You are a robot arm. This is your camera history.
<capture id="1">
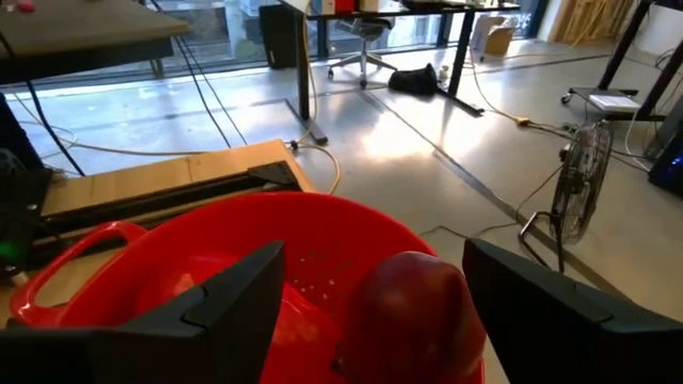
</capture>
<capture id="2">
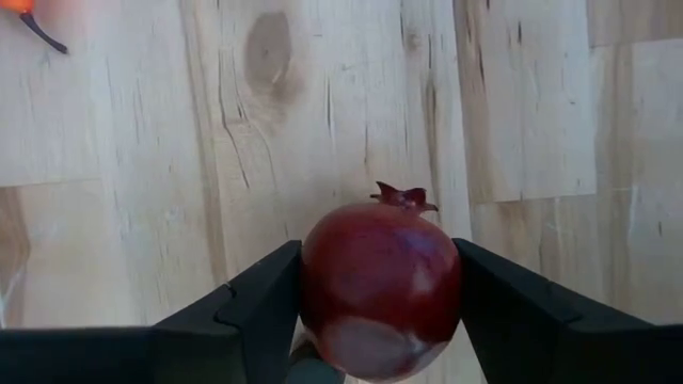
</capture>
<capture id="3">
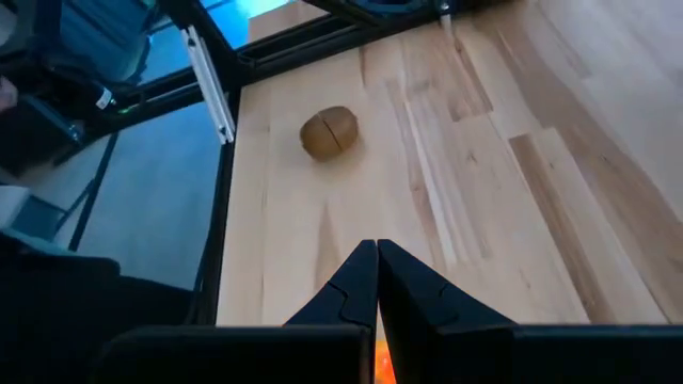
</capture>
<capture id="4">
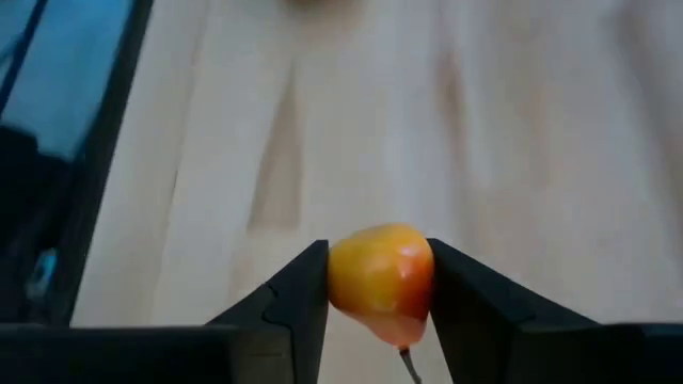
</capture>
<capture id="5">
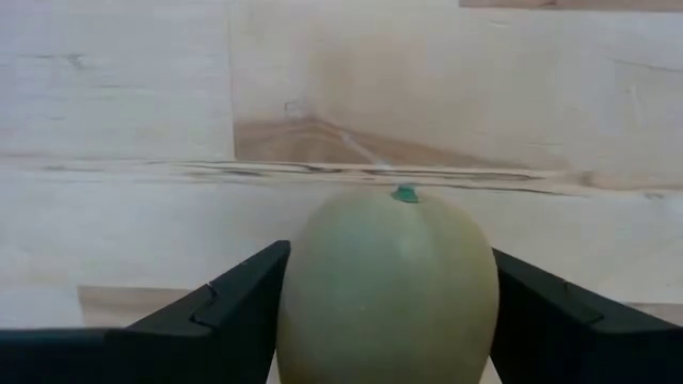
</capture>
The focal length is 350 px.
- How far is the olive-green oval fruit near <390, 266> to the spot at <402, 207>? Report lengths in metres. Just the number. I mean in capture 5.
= 0.014
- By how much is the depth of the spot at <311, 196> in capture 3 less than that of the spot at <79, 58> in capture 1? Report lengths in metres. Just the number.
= 0.253
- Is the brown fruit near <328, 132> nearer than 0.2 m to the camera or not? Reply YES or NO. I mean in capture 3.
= NO
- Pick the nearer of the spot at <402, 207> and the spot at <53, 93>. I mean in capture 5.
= spot at <402, 207>
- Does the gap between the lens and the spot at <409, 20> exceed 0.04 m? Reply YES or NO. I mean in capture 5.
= YES
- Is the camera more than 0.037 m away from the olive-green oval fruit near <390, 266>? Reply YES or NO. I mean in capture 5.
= YES
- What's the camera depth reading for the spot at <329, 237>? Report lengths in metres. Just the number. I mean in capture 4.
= 0.183
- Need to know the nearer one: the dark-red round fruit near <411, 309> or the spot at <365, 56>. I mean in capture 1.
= dark-red round fruit near <411, 309>
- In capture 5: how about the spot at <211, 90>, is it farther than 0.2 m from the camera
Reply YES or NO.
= NO
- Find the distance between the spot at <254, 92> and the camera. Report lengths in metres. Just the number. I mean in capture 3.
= 0.507
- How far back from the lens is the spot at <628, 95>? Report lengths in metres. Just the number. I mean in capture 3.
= 0.322
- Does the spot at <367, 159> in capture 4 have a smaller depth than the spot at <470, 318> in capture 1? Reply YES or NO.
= NO
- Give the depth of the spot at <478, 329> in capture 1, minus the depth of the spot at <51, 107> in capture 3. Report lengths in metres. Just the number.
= -0.405
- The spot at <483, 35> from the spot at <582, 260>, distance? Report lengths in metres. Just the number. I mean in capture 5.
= 0.077
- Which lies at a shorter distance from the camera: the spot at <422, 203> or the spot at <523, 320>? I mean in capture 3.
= spot at <523, 320>
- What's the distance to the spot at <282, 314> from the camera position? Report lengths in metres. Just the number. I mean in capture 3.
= 0.319
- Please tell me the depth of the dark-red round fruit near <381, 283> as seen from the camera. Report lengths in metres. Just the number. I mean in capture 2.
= 0.078
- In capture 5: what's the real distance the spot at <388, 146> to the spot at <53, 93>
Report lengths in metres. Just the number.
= 0.101
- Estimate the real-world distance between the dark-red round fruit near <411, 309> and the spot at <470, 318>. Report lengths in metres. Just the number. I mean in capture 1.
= 0.019
